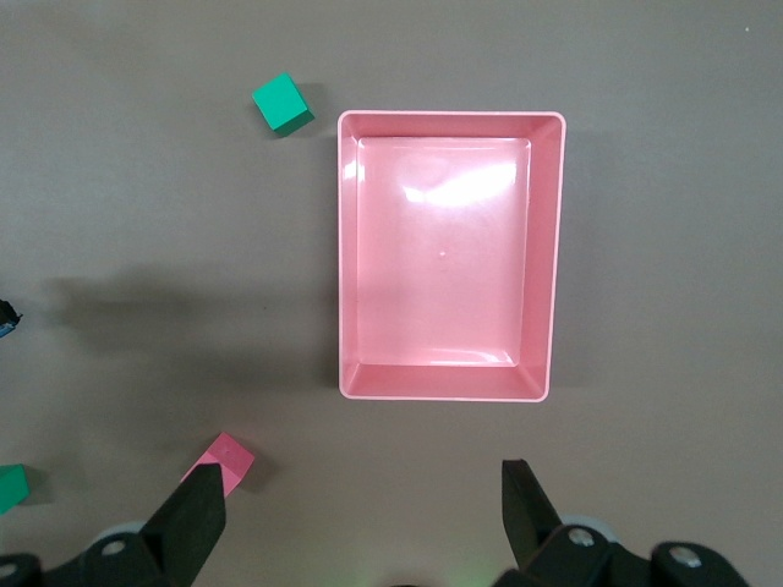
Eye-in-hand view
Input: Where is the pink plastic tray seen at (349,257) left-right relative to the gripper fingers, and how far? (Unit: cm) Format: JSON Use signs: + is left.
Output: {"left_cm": 4.0}
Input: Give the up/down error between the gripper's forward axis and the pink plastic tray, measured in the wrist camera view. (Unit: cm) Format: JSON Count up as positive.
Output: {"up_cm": 5.8}
